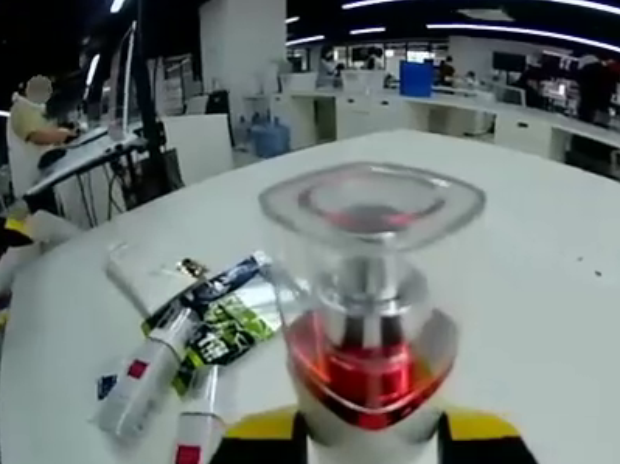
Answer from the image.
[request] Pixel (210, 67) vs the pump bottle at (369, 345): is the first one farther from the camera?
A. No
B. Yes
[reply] B
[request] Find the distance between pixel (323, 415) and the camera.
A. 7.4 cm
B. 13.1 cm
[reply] A
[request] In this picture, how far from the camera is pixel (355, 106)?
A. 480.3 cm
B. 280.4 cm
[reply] B
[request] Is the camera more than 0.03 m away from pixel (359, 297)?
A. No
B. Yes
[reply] B
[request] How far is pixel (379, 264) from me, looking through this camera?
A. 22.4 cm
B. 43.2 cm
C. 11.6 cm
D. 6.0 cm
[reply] D
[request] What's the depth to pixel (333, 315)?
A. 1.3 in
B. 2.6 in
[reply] B
